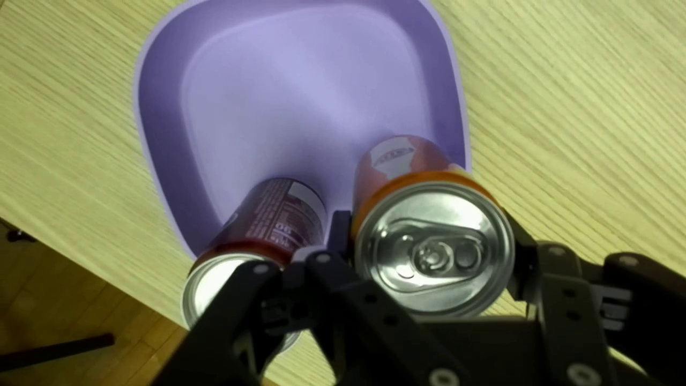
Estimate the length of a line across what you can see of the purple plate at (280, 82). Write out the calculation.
True size ≈ 18.1 cm
Edges: (143, 145), (452, 46)
Apparent size = √((452 - 143)² + (145 - 46)²) = 324 px
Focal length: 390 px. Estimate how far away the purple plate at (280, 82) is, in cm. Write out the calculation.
Depth = focal length · true size / apparent size = 390 · 18.1 / 324 = 21.8 cm
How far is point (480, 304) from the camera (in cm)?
14.0
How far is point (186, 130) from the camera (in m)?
0.25
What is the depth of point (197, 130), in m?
0.25
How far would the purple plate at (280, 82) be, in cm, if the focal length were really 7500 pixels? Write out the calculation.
Depth = focal length · true size / apparent size = 7500 · 18.1 / 324 = 419.0 cm
